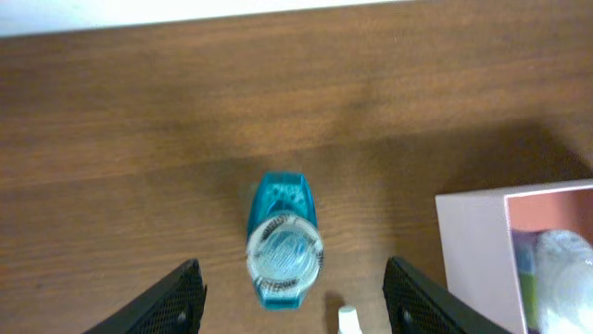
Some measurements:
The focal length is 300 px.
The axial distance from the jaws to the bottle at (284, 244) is 3.4 cm.
